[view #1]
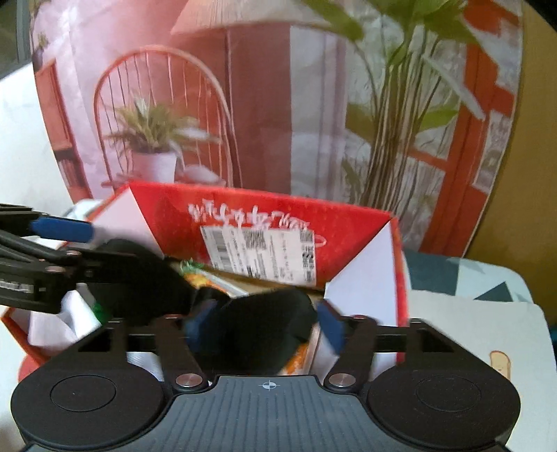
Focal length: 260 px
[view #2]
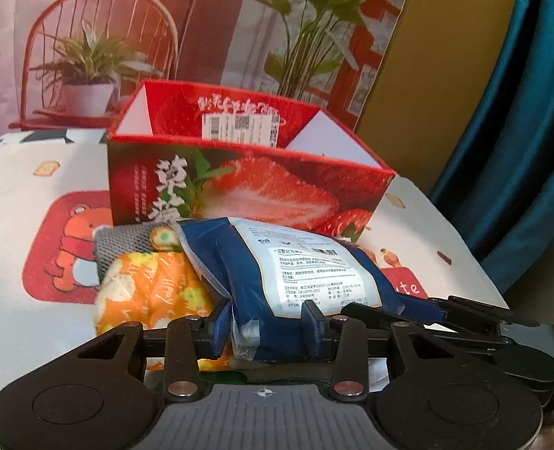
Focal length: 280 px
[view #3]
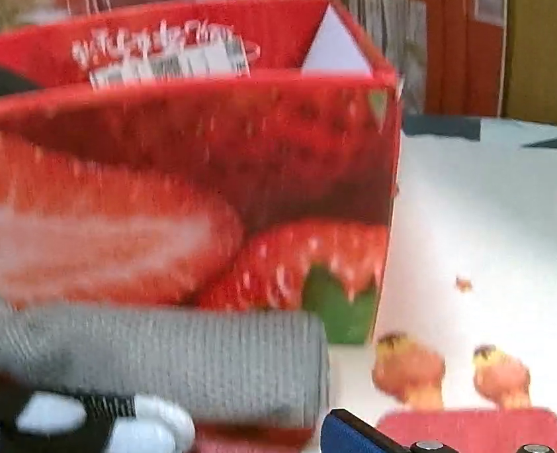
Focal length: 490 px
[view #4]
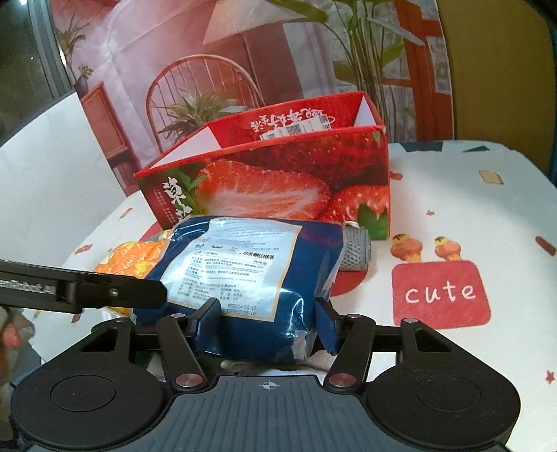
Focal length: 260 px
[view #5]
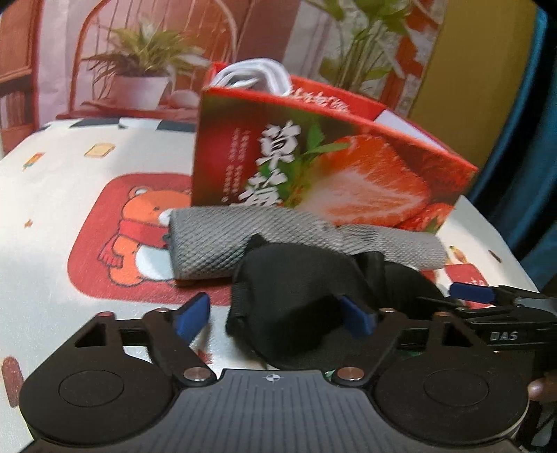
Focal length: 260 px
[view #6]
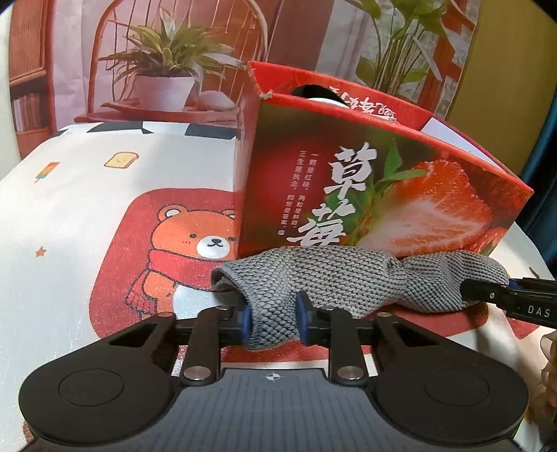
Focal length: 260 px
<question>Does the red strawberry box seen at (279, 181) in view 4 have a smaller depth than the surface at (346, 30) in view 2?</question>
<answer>yes</answer>
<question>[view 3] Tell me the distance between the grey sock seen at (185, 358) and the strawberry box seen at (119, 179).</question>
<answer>7.8 cm</answer>
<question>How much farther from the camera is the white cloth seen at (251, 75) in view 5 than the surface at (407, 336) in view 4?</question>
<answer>9.6 cm</answer>
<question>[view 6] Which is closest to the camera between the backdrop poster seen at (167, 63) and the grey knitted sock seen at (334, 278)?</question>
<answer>the grey knitted sock</answer>
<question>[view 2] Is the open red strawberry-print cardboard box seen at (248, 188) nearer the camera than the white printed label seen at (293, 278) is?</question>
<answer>no</answer>
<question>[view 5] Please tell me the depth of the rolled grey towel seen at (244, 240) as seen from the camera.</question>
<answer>18.2 cm</answer>
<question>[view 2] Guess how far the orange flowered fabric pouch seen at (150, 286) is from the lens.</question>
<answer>15.4 cm</answer>
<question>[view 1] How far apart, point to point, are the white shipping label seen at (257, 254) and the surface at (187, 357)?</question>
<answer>22.7 cm</answer>
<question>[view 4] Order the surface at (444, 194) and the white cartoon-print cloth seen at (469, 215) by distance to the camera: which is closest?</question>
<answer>the white cartoon-print cloth seen at (469, 215)</answer>
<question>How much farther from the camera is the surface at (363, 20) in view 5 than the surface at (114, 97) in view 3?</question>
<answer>25.4 cm</answer>
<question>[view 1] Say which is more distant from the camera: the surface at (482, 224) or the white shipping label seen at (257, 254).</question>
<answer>the surface at (482, 224)</answer>
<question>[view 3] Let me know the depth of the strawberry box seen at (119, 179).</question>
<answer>19.2 cm</answer>
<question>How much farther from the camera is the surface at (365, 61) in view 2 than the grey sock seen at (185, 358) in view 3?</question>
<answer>40.5 cm</answer>
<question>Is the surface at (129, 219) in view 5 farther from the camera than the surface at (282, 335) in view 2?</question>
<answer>yes</answer>
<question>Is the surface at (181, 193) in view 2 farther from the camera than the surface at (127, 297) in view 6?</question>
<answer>yes</answer>
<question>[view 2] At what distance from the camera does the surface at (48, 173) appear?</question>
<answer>30.7 cm</answer>
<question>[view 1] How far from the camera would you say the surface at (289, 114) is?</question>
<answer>42.4 cm</answer>
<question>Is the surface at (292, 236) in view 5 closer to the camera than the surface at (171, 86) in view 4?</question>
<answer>yes</answer>
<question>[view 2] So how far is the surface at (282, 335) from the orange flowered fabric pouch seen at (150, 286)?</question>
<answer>8.5 cm</answer>
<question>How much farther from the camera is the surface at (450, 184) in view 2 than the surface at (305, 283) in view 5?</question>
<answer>51.3 cm</answer>
